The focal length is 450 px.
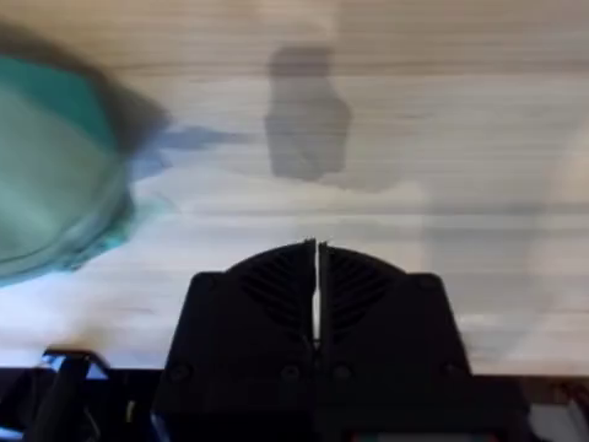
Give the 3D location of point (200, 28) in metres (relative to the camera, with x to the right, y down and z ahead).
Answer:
(-0.037, -0.075, 0.176)

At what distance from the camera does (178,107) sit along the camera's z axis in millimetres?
205

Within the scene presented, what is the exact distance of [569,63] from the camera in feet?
0.57

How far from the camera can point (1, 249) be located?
0.535 feet

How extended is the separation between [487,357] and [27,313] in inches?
15.25

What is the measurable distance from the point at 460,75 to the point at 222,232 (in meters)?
0.16

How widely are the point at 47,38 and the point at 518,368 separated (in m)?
0.44

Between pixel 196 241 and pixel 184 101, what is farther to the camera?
pixel 196 241

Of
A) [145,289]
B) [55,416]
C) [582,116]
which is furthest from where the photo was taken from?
[55,416]

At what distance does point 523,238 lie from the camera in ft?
0.86

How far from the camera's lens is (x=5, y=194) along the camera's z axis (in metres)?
0.16

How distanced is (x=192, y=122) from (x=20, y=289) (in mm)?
221

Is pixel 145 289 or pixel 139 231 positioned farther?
pixel 145 289

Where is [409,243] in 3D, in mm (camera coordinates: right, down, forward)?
(70, 14, 272)

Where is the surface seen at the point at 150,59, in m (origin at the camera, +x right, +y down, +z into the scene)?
(-0.060, -0.067, 0.188)

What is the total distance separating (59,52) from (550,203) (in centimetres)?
24.7

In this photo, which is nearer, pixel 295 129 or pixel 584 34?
pixel 584 34

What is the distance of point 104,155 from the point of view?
183mm

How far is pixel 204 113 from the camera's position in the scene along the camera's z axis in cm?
20.6

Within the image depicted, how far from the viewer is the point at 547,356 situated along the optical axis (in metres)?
0.39

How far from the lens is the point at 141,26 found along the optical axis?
0.18m

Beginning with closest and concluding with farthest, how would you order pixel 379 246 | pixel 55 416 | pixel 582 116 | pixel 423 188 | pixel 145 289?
pixel 582 116, pixel 423 188, pixel 379 246, pixel 145 289, pixel 55 416

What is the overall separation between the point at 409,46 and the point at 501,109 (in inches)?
2.12
